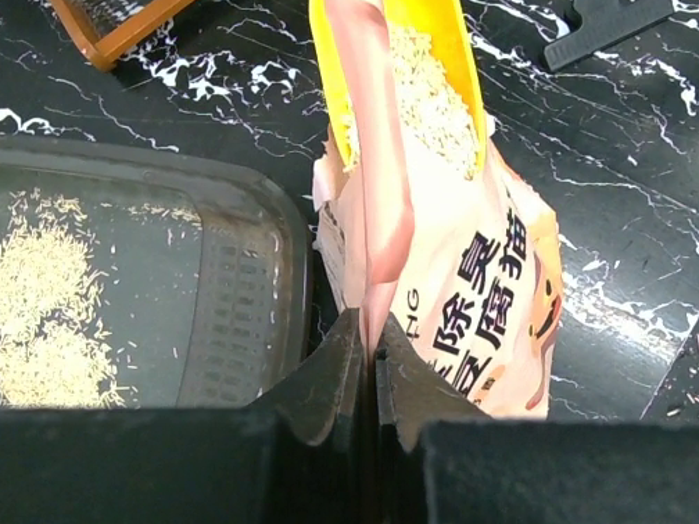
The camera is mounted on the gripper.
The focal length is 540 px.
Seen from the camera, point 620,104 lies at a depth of 390 millimeters.
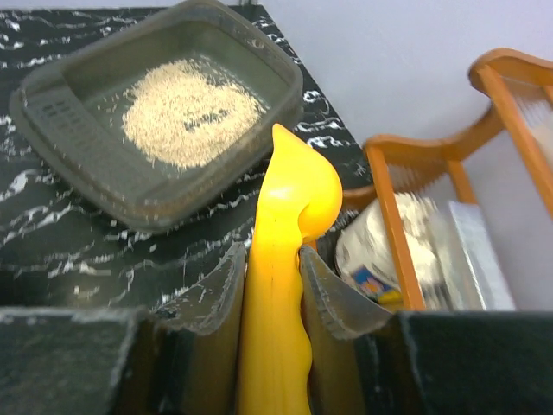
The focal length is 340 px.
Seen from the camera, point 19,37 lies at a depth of 511 millimeters.
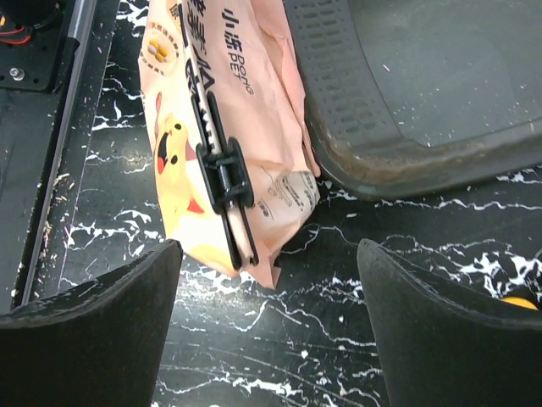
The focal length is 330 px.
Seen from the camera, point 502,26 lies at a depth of 352 millimeters.
